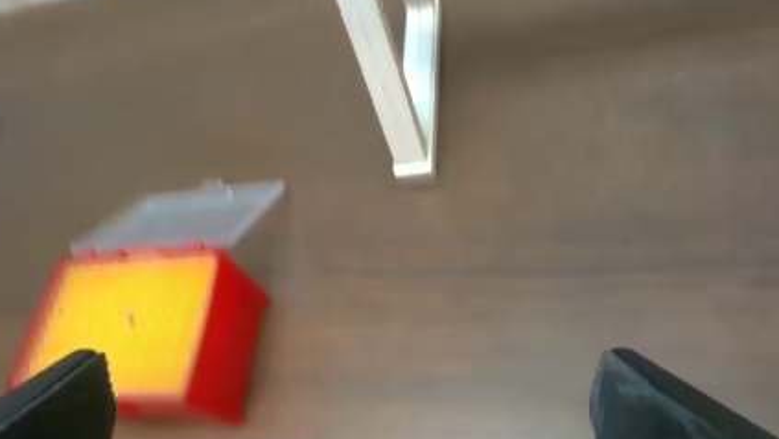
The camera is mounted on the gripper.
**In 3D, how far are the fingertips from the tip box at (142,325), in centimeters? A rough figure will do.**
The fingertips are 26 centimeters from the tip box at (142,325).

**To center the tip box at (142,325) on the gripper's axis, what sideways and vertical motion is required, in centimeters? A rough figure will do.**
To line the gripper up with the tip box at (142,325) in its own frame, it should move 12 centimeters left and 16 centimeters down.

